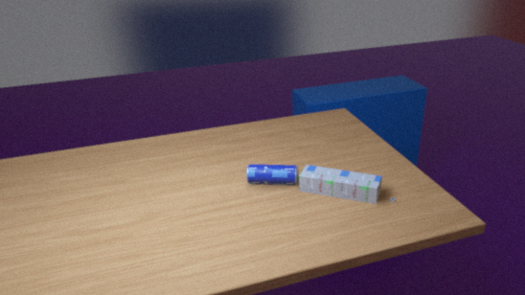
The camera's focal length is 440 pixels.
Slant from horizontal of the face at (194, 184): 0 degrees
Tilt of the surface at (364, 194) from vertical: 0 degrees
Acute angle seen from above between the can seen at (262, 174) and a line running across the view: 9 degrees
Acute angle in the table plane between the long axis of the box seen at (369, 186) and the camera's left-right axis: 23 degrees
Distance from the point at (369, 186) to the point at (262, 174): 28 cm
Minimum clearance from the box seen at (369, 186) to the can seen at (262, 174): 1 cm
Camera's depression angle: 26 degrees
